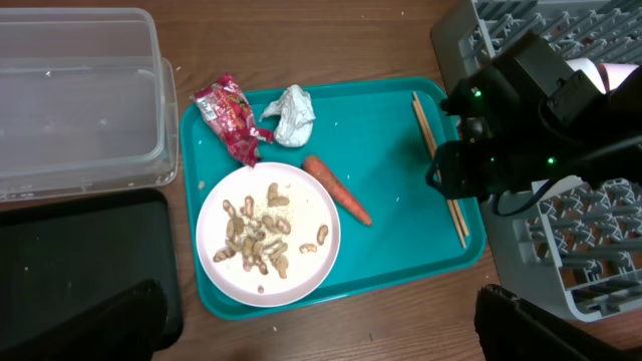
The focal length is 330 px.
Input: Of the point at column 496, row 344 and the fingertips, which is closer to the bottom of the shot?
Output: the point at column 496, row 344
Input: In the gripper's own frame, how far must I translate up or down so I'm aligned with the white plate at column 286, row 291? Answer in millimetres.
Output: down by 246 millimetres
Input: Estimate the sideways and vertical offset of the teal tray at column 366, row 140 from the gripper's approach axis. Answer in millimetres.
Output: right by 67 millimetres / down by 92 millimetres
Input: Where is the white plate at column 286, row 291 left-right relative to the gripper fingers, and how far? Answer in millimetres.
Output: left by 48 millimetres
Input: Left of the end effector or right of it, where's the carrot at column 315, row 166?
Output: left
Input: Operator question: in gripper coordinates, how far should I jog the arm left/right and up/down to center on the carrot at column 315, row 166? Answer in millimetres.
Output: left by 10 millimetres / down by 107 millimetres
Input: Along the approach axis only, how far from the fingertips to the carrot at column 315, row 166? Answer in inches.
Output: 13.4 inches
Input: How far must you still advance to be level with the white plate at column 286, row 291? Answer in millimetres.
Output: 250 millimetres
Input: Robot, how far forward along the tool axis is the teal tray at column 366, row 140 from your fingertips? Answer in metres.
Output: 0.405 metres
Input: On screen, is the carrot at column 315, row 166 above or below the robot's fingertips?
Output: above
